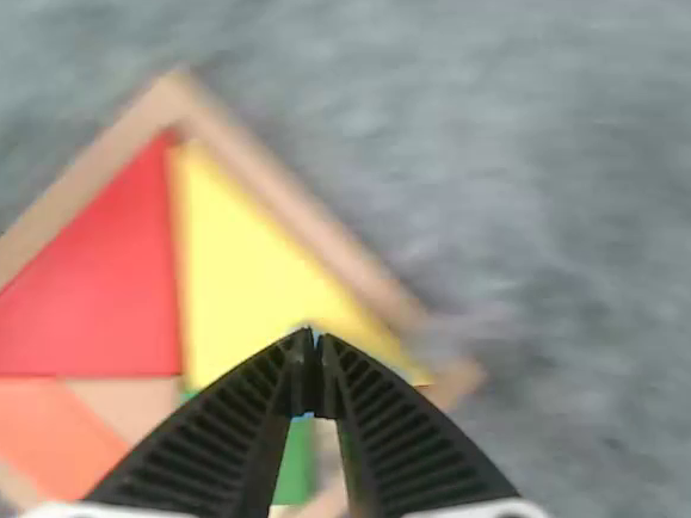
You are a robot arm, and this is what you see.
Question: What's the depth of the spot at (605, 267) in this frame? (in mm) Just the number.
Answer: 171

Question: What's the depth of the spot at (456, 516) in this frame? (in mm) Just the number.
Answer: 77

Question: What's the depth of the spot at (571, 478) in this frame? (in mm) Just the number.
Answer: 178

